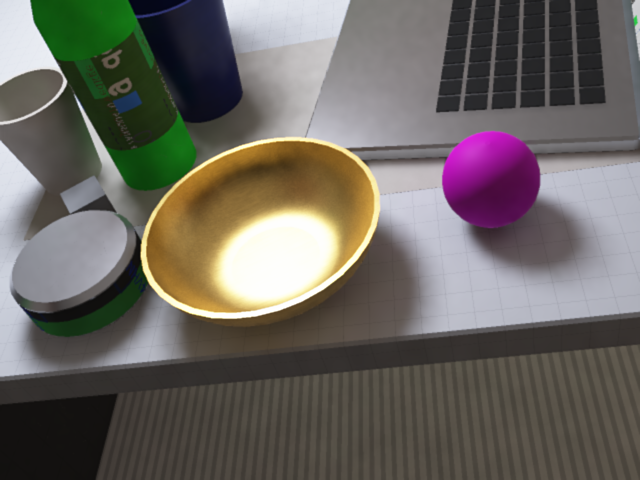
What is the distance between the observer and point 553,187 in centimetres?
45.1

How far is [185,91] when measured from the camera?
559mm

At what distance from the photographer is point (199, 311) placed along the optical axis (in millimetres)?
390

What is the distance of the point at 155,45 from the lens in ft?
1.720

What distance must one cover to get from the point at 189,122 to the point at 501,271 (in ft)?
0.970

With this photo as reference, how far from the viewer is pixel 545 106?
486 mm

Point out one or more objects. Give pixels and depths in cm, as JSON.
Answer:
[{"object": "cup", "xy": [47, 130], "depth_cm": 51.2}, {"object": "bowl", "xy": [262, 231], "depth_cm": 47.7}]

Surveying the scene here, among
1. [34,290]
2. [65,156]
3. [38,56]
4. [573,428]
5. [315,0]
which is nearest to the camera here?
[34,290]

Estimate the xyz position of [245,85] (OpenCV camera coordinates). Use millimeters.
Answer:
(-63, -130, 608)

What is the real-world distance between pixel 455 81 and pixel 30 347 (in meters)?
0.343

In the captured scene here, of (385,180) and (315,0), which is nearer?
(385,180)

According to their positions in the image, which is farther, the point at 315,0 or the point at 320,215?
the point at 315,0

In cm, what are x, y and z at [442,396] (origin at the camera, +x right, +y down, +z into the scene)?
(18.0, 23.0, 106.5)

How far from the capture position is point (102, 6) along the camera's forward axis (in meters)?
0.445

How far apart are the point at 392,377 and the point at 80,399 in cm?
47.2

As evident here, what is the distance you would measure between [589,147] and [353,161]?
5.95 inches

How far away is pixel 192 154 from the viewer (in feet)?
1.800

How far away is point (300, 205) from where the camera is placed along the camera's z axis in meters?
0.480
